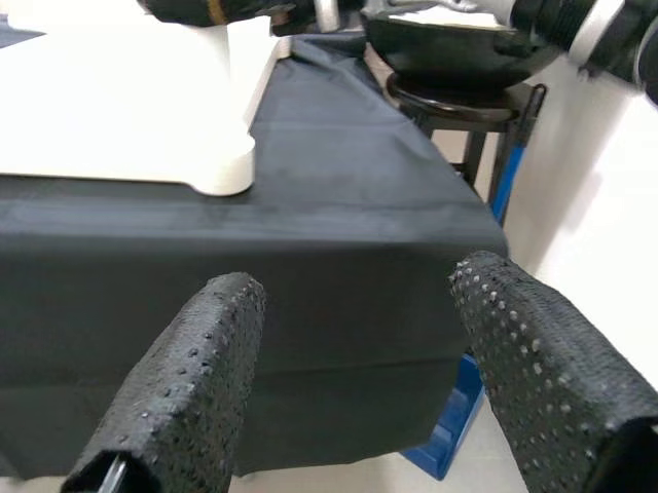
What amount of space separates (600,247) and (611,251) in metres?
0.02

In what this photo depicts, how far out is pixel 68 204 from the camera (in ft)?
1.09

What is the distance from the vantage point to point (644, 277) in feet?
1.99

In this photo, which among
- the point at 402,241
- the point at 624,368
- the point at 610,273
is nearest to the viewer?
the point at 624,368

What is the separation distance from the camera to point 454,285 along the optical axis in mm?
105

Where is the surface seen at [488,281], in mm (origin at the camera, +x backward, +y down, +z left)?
(-87, 7, -32)

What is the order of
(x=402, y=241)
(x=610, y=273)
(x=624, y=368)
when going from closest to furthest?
(x=624, y=368) → (x=402, y=241) → (x=610, y=273)

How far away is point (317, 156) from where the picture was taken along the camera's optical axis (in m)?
0.43

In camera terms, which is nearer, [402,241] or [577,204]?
[402,241]

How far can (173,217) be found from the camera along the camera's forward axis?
1.081ft

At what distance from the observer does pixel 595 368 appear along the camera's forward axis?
0.203 ft

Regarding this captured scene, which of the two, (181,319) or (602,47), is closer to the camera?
(181,319)

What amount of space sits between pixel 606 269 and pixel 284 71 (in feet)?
2.03

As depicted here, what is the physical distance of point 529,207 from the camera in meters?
0.87

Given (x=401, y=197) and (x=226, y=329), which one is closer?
(x=226, y=329)

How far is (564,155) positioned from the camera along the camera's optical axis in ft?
2.55

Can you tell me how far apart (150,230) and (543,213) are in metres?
0.76

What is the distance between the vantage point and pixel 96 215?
1.065 feet

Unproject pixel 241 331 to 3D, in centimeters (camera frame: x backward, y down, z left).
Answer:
(-8.1, 1.6, 1.8)

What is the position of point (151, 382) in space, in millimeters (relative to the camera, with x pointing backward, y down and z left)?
(-62, 20, 27)

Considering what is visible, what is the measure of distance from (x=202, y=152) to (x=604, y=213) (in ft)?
2.15

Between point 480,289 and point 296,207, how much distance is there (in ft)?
0.90

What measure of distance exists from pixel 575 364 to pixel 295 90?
0.61 m
